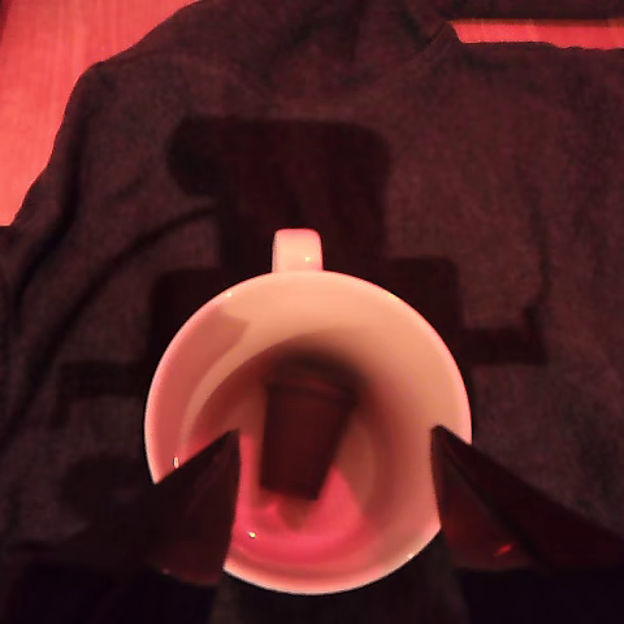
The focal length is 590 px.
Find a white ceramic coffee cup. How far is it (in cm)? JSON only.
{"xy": [367, 484], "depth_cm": 20.2}
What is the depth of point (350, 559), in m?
0.144
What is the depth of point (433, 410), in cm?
16.2
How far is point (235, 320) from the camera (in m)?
0.165
